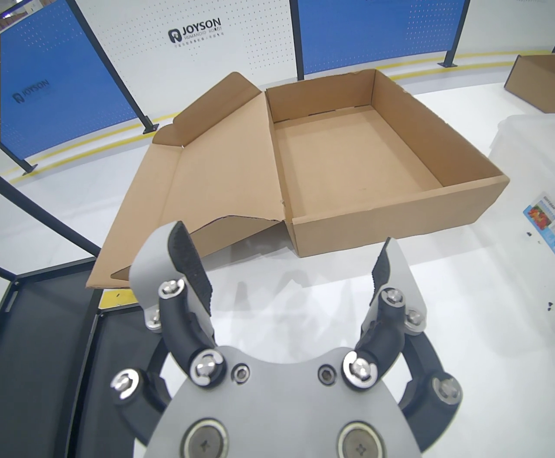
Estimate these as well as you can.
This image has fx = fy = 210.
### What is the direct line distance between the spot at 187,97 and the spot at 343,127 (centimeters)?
Roughly 174.8 centimeters in a straight line.

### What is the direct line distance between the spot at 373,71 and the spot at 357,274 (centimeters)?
Roughly 38.3 centimeters in a straight line.

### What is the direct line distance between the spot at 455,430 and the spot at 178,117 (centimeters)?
Roughly 56.9 centimeters in a straight line.

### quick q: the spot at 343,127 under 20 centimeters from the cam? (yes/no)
No

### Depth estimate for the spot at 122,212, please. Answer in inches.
12.3 inches or so.

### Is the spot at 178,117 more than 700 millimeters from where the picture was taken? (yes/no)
No

